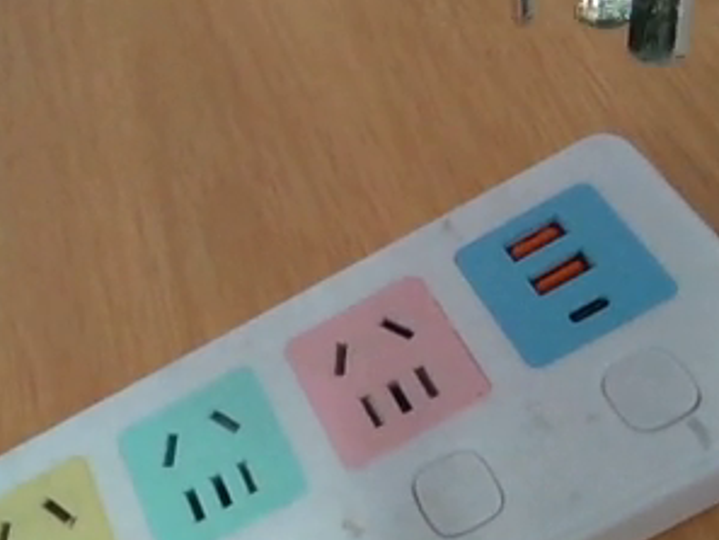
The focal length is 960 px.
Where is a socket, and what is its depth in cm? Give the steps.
Pixel: (386, 369)
Endpoints: (315, 410), (455, 332)
Size in the image = √((455 − 315)² + (410 − 332)²) = 160 px
Physical size ≈ 3.3 cm
Depth = focal length × physical size / size in the image = 960 × 3.3 / 160 = 19.8 cm
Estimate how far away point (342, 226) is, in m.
0.257
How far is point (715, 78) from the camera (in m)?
0.244
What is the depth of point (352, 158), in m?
0.267
